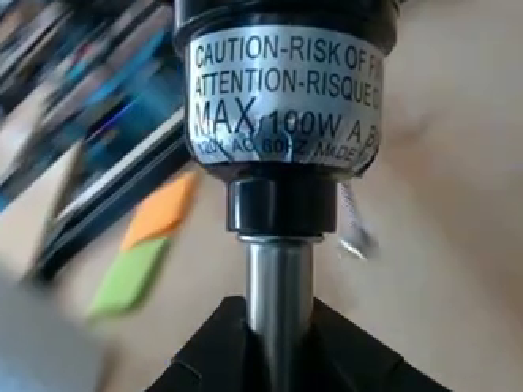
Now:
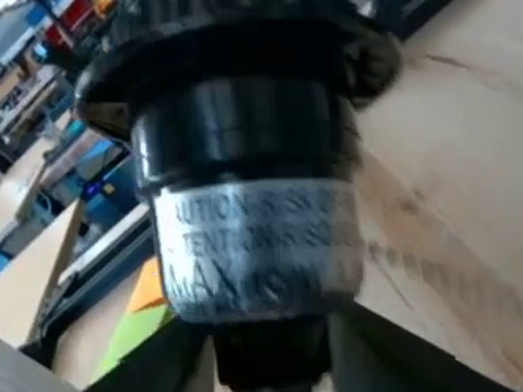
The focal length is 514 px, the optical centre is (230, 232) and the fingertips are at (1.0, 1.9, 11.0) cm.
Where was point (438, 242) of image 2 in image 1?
[436, 168]
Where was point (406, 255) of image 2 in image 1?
[403, 180]
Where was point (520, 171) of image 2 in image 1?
out of view
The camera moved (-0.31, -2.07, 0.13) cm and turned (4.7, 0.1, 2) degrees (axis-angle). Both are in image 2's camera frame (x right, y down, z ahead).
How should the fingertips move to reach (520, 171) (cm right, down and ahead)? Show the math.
Match in image 1: out of view, so can't triangulate
Depth by eye ≈ 28.9 cm
Right of the camera ≈ 16.5 cm
Down from the camera ≈ -3.5 cm
From the fingertips = (right, down, depth) − fingertips = (16.5, -3.5, 28.9) − (1.0, 1.9, 11.0) = (15.5, -5.4, 17.9) cm
Between the fingers? no
